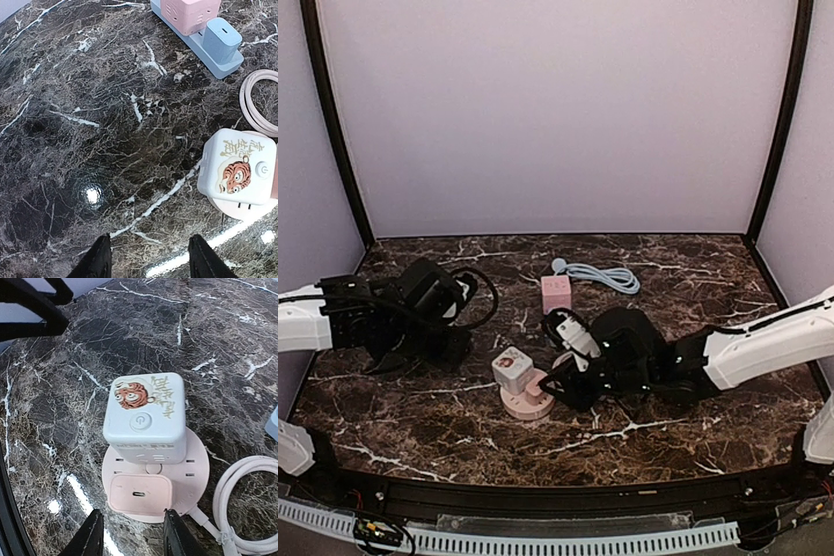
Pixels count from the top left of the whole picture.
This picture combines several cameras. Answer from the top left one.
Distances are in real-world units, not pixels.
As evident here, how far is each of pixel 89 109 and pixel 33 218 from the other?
6.92 inches

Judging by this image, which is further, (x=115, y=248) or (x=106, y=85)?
(x=106, y=85)

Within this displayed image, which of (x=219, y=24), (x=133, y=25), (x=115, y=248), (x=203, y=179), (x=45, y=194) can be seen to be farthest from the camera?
(x=133, y=25)

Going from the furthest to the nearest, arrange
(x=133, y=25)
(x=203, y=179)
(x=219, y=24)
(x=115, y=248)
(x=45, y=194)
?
(x=133, y=25) > (x=45, y=194) > (x=115, y=248) > (x=219, y=24) > (x=203, y=179)

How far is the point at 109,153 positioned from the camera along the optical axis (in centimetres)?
24.6

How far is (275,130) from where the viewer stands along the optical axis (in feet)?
0.676

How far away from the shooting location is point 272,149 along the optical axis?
0.136 meters

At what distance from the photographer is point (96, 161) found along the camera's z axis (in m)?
0.246

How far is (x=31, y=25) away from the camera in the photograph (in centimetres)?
32.3

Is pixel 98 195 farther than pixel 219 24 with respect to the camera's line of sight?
Yes

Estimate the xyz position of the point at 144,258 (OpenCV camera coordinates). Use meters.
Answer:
(0.006, 0.146, 0.214)

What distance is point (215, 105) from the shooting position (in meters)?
0.240

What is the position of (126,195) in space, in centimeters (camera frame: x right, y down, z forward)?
(-1.6, 6.8, 23.3)

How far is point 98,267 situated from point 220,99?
0.236 m

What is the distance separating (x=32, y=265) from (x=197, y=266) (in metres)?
0.277

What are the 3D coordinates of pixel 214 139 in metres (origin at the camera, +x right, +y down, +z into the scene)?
(0.060, 0.000, 0.151)

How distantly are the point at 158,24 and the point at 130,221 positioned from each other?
289 millimetres

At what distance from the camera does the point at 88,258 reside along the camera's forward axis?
7.0 centimetres

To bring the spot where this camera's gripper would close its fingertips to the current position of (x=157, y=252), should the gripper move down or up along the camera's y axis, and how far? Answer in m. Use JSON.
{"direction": "down", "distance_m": 0.083}

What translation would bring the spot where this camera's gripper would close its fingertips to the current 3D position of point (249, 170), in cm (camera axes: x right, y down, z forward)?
(7.8, -3.0, 4.4)

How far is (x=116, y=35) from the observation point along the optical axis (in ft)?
0.930

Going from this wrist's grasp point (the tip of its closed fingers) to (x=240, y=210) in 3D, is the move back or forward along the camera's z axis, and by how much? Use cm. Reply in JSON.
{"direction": "forward", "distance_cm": 9.2}

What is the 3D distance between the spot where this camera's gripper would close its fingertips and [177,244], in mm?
146

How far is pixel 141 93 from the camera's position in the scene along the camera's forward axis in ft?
0.842

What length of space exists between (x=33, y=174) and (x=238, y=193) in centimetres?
25.7

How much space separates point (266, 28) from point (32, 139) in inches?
16.49

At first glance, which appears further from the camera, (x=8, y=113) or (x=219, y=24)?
(x=8, y=113)
